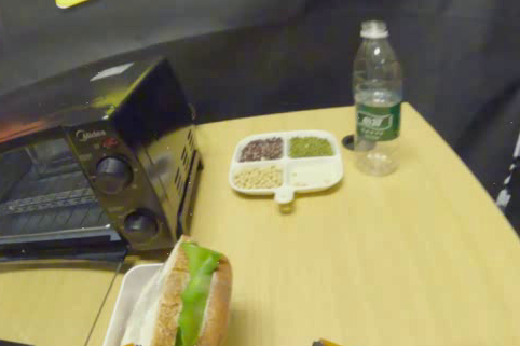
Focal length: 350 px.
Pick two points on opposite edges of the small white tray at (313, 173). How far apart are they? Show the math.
Physical size ≈ 15.9 cm
Edge pixels: (229, 172), (342, 163)
Size in the image = √((342 - 229)² + (172 - 163)²) = 113 px
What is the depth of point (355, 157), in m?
0.441
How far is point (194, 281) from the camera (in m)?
0.210
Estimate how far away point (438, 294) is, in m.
0.266
